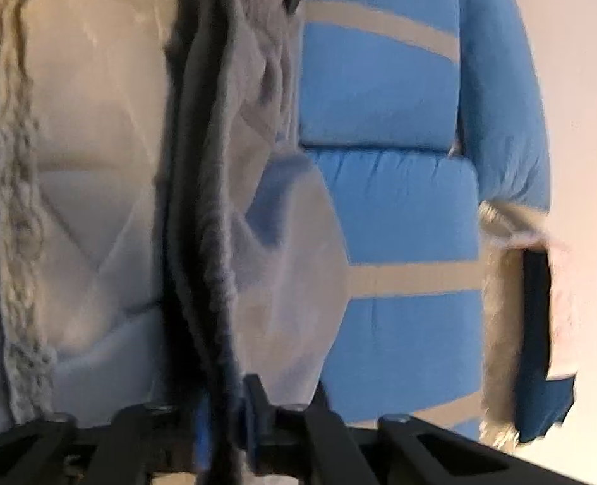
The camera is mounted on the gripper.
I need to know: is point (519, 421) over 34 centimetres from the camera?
Yes
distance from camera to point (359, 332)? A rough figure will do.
63 centimetres
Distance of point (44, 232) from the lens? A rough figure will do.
10 centimetres
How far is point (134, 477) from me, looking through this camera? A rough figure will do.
6 centimetres
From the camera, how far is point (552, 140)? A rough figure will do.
102 centimetres
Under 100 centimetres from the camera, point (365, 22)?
Yes
